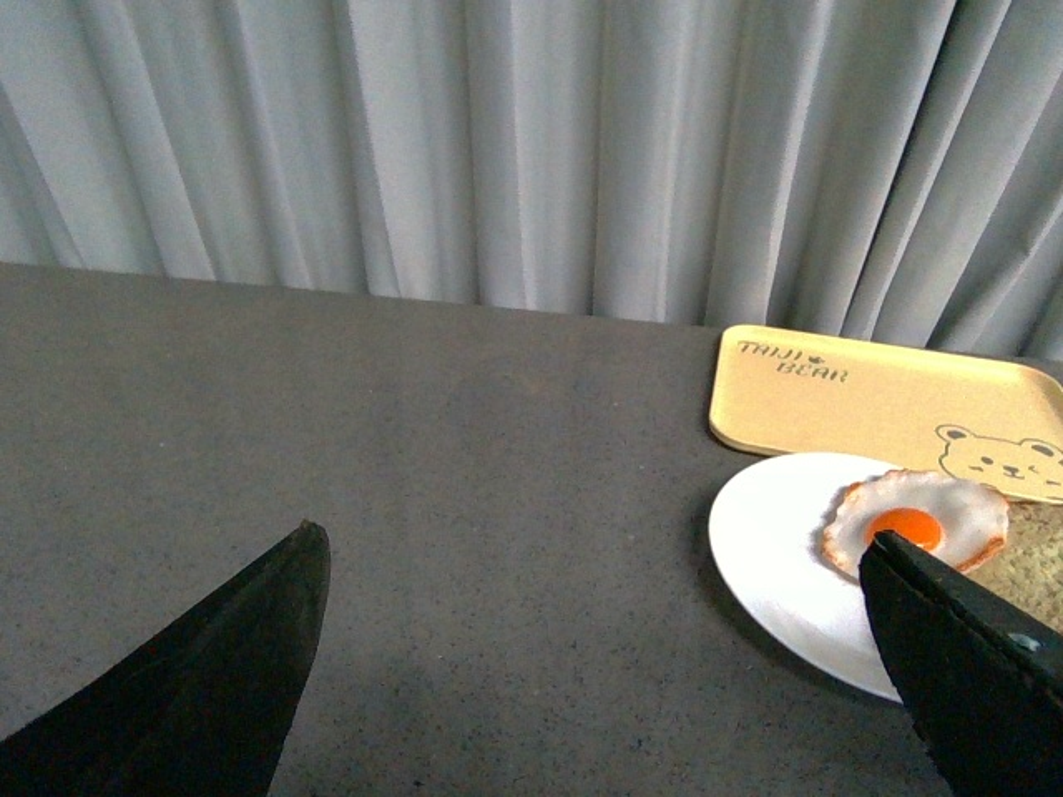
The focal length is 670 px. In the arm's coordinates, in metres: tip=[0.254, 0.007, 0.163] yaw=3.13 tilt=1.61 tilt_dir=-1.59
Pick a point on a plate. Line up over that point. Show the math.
Plate: pixel (781, 550)
Spot straight below the gripper: below the picture
Offset right in the picture: about 0.164 m
Offset up in the picture: about 0.259 m
Picture right, in the arm's axes = (cos(yaw), sin(yaw)) = (cos(3.13), sin(3.13)) = (-1.000, 0.012)
Picture up, in the arm's axes = (-sin(yaw), cos(yaw)) = (-0.012, -1.000)
Move = offset right * picture right + offset up * picture up = 0.164 * (-1.000, 0.012) + 0.259 * (-0.012, -1.000) = (-0.167, -0.257) m
Goal = tip + move = (0.254, 0.007) + (-0.167, -0.257) = (0.087, -0.250) m
Length of the move = sqrt((-0.167)^2 + (-0.257)^2) = 0.306 m
Lined up before moving (within 0.02 m)? 0.306 >= 0.02, so no
